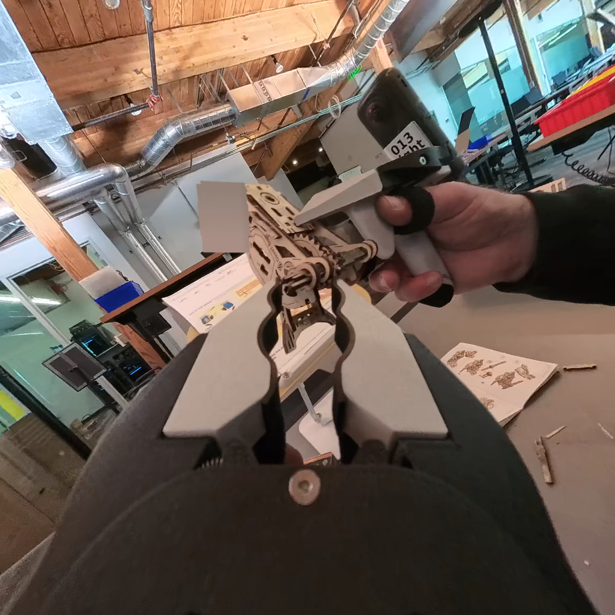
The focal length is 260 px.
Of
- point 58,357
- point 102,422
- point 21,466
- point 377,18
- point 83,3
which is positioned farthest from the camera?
point 102,422

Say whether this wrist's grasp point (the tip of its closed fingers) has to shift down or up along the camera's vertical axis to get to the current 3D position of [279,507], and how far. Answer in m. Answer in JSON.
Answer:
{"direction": "down", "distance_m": 0.051}

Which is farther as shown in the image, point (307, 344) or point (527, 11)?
point (527, 11)

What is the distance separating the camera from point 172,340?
147.06 inches

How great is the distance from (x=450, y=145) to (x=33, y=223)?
308.8 centimetres

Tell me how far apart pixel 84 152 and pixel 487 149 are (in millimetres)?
5123

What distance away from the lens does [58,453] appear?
282.0 cm

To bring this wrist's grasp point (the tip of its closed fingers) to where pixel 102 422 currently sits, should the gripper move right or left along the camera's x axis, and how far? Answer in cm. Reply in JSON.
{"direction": "left", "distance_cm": 316.1}

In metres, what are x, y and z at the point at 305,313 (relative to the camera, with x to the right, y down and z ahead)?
(-0.001, 0.003, 0.157)

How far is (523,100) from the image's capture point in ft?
14.16

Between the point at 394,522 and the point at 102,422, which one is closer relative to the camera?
the point at 394,522

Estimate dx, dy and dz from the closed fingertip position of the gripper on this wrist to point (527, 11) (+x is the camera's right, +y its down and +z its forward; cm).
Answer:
(379.7, -509.3, 430.4)

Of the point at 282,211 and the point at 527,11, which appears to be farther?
the point at 527,11

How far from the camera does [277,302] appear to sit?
0.393 ft

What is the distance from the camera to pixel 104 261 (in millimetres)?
3455

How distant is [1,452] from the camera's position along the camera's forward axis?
2261 mm

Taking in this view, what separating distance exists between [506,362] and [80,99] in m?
3.65

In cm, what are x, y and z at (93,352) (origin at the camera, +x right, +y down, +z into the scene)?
(-282.5, 59.9, 340.9)

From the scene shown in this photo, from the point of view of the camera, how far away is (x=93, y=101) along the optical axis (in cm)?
242.3

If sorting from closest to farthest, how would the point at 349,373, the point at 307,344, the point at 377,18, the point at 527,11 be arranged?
the point at 349,373, the point at 307,344, the point at 377,18, the point at 527,11

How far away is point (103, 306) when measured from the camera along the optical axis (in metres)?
1.48

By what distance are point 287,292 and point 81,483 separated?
0.335 feet

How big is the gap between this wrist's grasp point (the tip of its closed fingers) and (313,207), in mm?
49

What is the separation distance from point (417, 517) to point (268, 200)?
0.543 feet

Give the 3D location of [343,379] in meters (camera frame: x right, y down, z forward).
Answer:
(0.011, 0.021, 0.076)

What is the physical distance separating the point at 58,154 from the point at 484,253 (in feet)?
10.76

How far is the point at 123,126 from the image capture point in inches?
134.73
